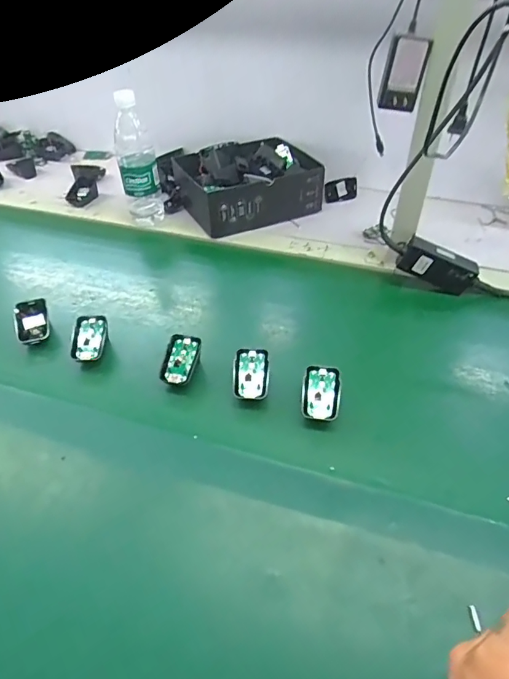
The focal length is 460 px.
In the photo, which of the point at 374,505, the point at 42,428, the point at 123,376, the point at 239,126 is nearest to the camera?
the point at 374,505

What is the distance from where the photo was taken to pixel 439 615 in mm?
411

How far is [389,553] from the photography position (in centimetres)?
45.0

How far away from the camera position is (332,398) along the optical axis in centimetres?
55.8

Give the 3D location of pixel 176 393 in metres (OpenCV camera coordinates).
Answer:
(-0.102, 0.071, 0.604)

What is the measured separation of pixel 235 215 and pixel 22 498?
560 millimetres

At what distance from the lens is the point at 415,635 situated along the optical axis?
15.82 inches

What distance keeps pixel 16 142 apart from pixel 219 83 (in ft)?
1.739

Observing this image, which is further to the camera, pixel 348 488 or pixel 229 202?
pixel 229 202

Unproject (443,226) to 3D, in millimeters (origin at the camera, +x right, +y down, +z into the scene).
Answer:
(424, -255, 1041)

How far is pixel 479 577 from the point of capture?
447 millimetres

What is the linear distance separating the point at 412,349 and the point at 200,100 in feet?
2.634

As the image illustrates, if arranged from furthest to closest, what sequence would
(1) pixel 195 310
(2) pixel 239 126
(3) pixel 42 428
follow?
1. (2) pixel 239 126
2. (1) pixel 195 310
3. (3) pixel 42 428

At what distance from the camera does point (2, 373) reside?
640mm

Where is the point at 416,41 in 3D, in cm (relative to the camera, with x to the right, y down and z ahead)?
(19.7, -36.3, 56.5)

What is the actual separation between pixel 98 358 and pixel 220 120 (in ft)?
2.375

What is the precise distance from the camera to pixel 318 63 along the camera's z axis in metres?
0.876

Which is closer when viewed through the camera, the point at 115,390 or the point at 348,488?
the point at 348,488

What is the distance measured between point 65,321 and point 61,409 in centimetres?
16.8

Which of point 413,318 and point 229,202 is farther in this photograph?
point 229,202

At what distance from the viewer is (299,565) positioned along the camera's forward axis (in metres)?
0.451

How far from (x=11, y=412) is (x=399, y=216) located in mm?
613

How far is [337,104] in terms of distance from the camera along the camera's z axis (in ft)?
2.941
